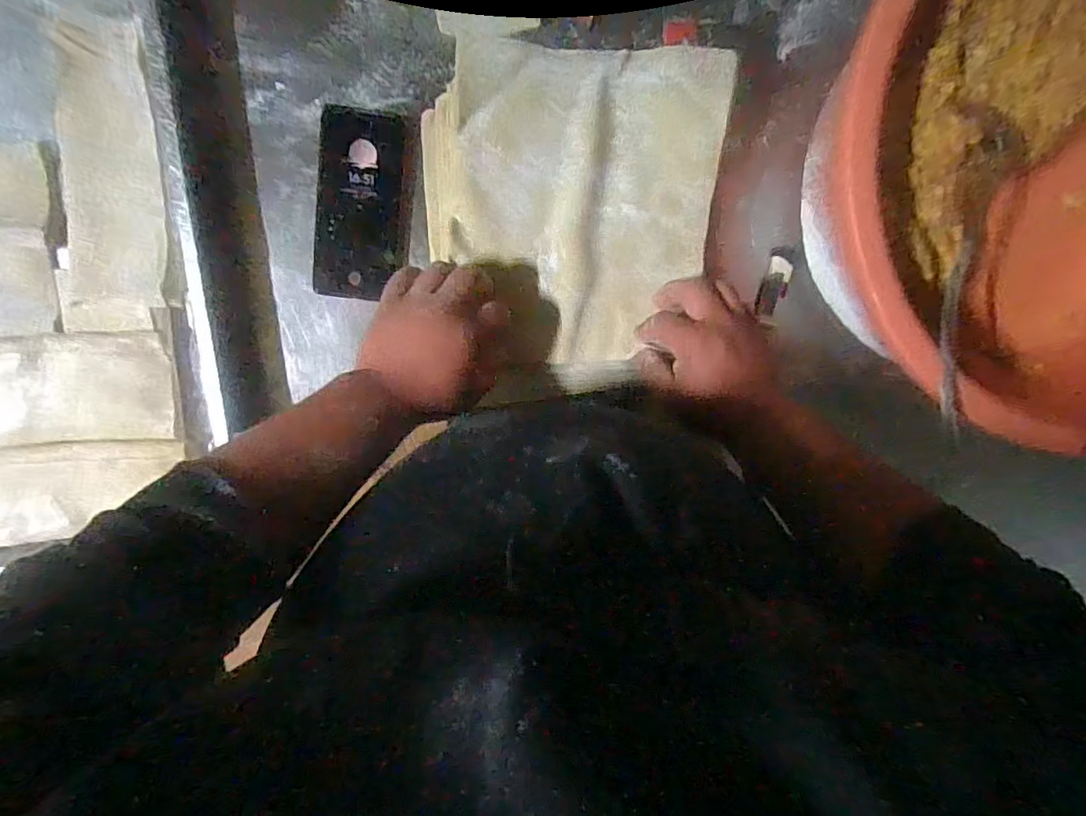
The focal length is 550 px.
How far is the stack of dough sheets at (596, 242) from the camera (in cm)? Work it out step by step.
Edge pixels: (512, 37), (512, 400)
Physical size across the line of sight ≈ 31.9 cm
Size in the image = 400 - 37 = 363 px
Depth = focal length · physical size / size in the image = 550 · 31.9 / 363 = 48.3 cm
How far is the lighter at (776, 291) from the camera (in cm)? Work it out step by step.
Edge pixels: (788, 249), (761, 323)
Physical size across the line of sight ≈ 7.7 cm
Size in the image = √((788 - 761)² + (323 - 249)²) = 79 px
Depth = focal length · physical size / size in the image = 550 · 7.7 / 79 = 53.6 cm
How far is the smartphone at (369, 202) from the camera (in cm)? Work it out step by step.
Edge pixels: (368, 110), (358, 300)
Physical size across the line of sight ≈ 16.9 cm
Size in the image = √((368 - 358)² + (300 - 110)²) = 190 px
Depth = focal length · physical size / size in the image = 550 · 16.9 / 190 = 48.9 cm
